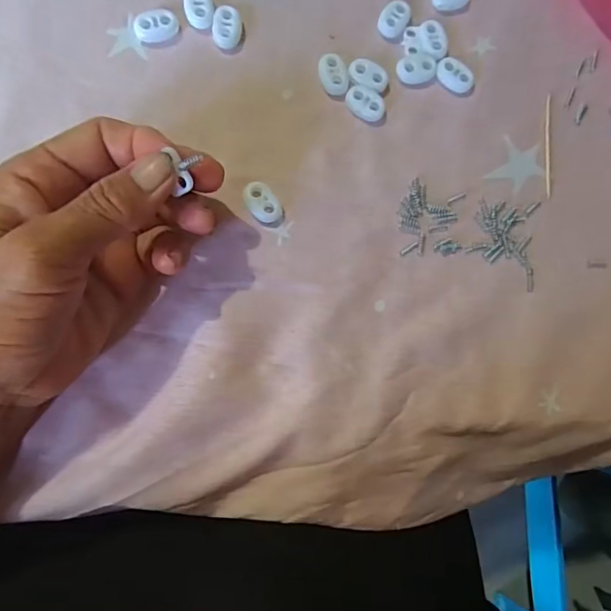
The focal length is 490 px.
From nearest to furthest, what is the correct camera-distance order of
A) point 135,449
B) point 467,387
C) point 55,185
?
1. point 55,185
2. point 135,449
3. point 467,387

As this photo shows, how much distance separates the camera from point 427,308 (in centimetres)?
25.6

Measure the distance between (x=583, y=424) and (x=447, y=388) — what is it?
0.078 meters

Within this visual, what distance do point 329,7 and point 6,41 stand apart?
16.8 centimetres

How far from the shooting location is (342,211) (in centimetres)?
25.7

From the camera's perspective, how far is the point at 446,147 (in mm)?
268

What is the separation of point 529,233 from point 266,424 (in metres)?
0.174

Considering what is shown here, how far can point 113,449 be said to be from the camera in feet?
0.754

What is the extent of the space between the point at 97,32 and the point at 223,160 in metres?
0.093

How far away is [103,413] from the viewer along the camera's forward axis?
0.233m

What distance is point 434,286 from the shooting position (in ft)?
0.847

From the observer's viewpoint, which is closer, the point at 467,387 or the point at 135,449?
the point at 135,449

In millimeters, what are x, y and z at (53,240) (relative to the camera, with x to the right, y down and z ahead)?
(-86, -22, 167)

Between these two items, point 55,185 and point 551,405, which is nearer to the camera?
point 55,185

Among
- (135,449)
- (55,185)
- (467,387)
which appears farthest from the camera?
(467,387)

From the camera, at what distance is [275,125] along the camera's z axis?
26.0 cm

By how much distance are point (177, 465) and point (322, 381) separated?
0.080 m

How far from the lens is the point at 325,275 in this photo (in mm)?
252

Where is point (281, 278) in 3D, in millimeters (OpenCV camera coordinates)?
(-12, -14, 250)

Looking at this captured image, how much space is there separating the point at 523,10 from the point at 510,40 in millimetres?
21

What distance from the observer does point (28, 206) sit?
0.186 meters

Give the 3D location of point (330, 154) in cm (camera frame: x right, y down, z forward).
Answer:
(1.3, -8.1, 26.1)
